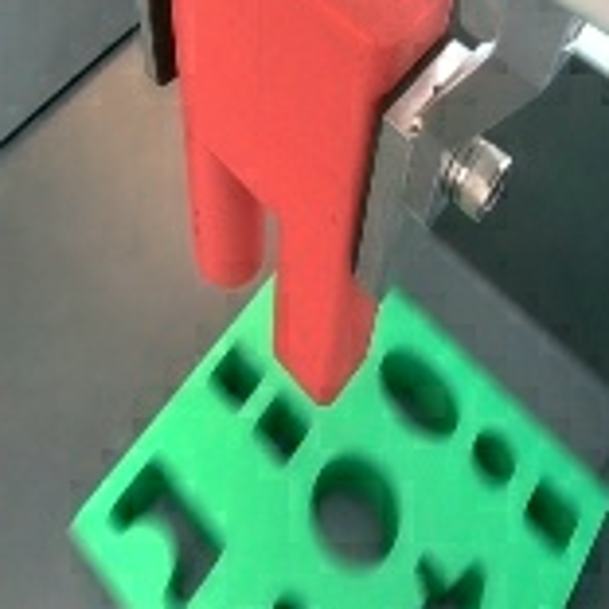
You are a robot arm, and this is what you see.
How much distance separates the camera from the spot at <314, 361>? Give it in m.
0.164 m.

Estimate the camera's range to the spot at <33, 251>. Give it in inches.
18.6 in.

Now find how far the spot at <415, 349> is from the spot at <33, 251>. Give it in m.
0.303 m.

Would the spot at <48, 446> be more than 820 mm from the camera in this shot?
No.

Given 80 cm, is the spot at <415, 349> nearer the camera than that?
Yes.

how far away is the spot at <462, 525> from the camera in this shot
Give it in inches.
14.6 in.

